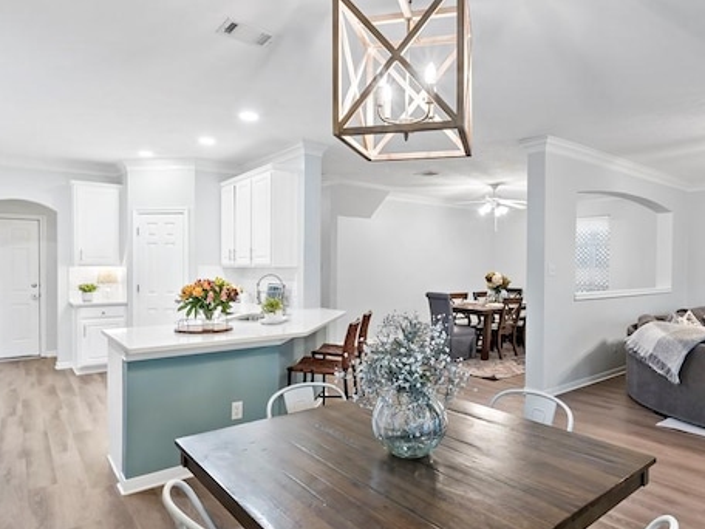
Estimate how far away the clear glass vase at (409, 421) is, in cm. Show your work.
Edge pixels: (371, 424), (446, 424)
Real span ≈ 23.4 cm
Apparent span = 446 - 371 = 75 px
Focal length ≈ 480 px
Distance from the camera = focal length · real span / apparent span = 480 · 23.4 / 75 = 149.8 cm
